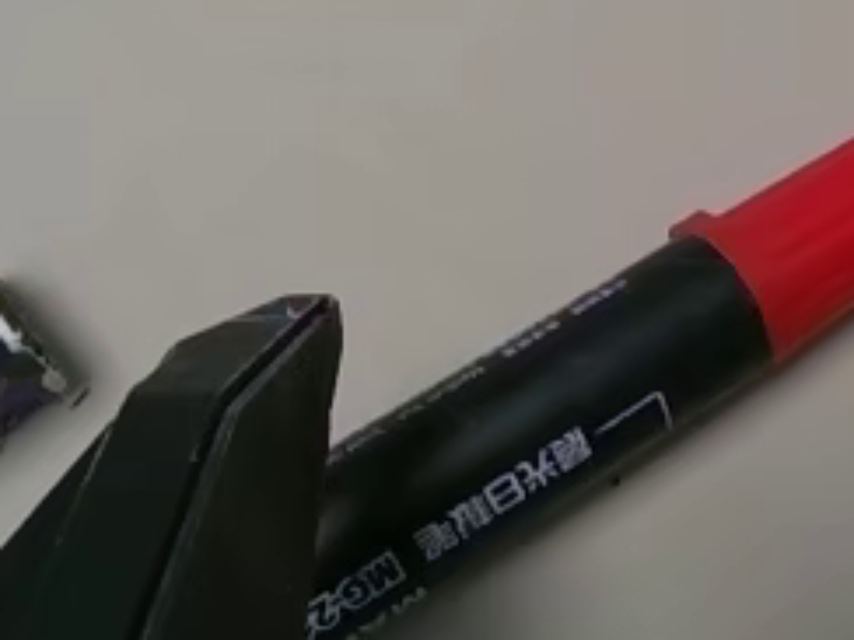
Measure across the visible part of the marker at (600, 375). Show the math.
Physical size ≈ 2.0 cm
Opposite edges: (558, 309), (653, 456)
Size in pixels = √((653 − 558)² + (456 − 309)²) = 175 px
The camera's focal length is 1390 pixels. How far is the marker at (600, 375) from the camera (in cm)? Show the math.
Distance = focal length × physical size ÷ size in pixels = 1390 × 2.0 ÷ 175 = 15.9 cm
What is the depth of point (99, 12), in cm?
16.8
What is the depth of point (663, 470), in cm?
16.3
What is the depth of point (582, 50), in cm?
17.7
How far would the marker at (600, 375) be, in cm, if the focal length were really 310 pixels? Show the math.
Distance = focal length × physical size ÷ size in pixels = 310 × 2.0 ÷ 175 = 3.5 cm
